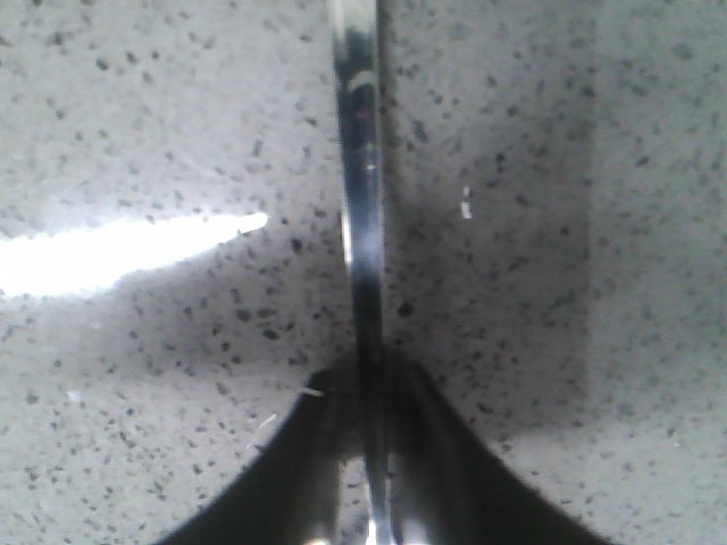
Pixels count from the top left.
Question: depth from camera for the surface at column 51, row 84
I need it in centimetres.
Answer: I'd estimate 10.2 centimeters.

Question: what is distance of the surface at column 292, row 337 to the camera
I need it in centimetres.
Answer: Looks like 11.9 centimeters.

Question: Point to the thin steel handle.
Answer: column 360, row 216

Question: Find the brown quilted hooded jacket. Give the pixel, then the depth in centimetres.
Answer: I can't spot any brown quilted hooded jacket.

